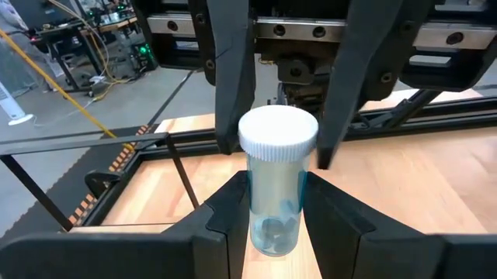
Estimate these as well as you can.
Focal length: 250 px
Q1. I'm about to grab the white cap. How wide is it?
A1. 2.4 cm

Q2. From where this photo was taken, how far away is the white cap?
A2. 8.0 cm

